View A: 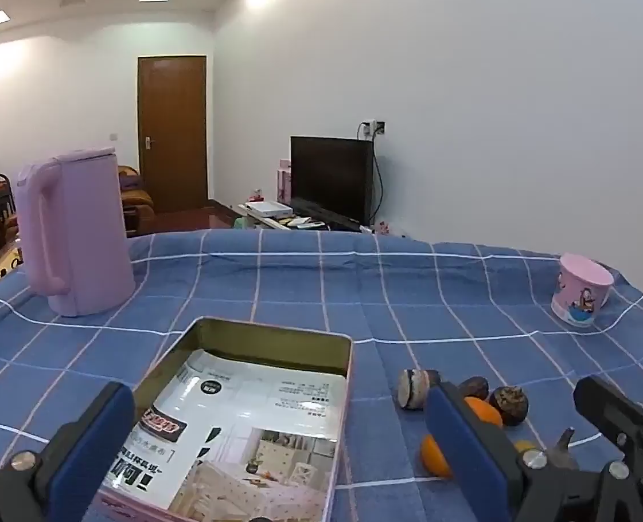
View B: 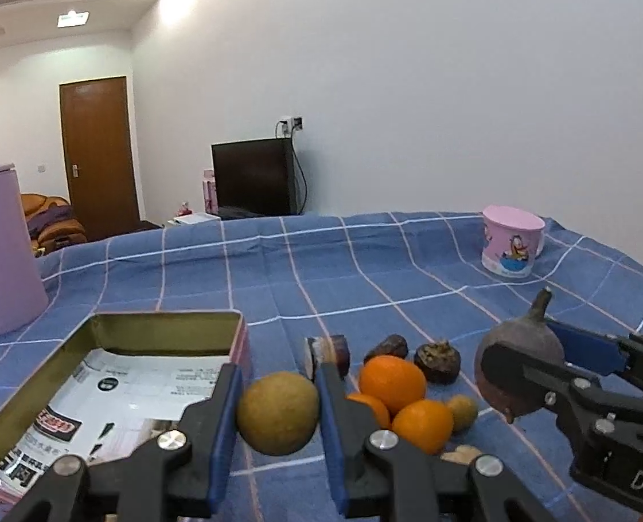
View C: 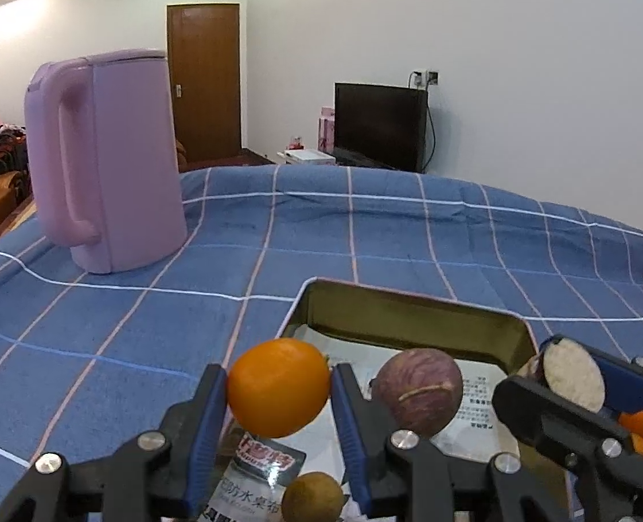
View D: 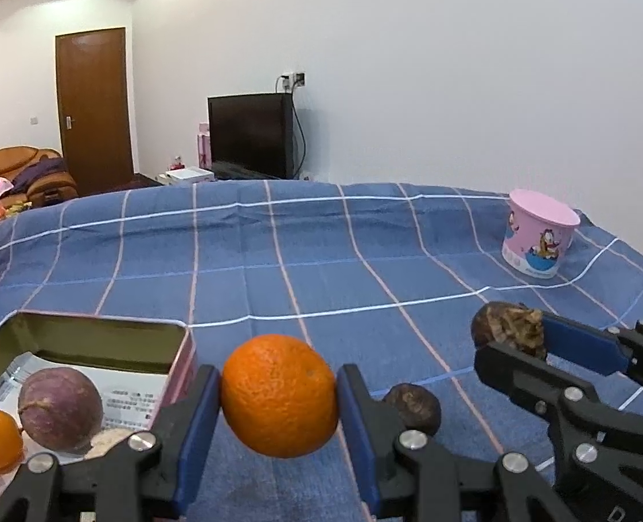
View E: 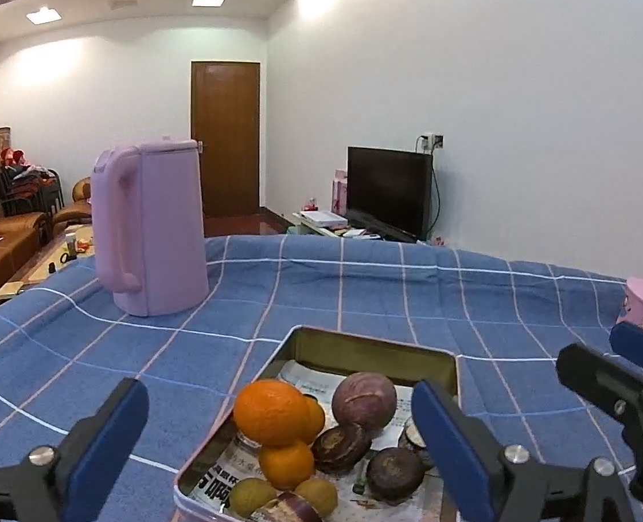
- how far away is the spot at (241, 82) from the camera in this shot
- I'd say 3.95 m.
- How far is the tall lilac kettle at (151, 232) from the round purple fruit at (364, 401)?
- approx 0.30 m
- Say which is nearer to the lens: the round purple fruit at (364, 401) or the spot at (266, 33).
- The round purple fruit at (364, 401) is nearer.
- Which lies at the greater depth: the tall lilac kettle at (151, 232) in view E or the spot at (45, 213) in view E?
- That would be the spot at (45, 213) in view E.
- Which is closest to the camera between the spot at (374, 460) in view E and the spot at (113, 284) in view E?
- Going with the spot at (374, 460) in view E.
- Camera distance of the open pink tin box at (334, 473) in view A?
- Looks like 0.17 m.
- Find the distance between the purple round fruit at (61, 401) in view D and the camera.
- About 0.12 m from the camera.
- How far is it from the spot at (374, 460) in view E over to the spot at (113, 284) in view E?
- 0.31 m or so.
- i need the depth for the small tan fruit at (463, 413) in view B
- About 0.20 m from the camera.
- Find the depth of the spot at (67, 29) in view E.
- That's 2.69 m.
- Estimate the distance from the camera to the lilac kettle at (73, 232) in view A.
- Looks like 0.35 m.
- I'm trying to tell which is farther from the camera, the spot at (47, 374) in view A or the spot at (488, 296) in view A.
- The spot at (488, 296) in view A, by depth.
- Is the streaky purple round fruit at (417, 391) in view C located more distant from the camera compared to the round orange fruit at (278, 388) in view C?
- yes
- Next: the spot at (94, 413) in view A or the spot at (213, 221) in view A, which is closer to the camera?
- The spot at (94, 413) in view A is the nearer one.
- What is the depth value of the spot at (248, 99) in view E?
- It's 4.07 m away.
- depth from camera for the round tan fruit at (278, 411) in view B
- About 0.09 m from the camera.
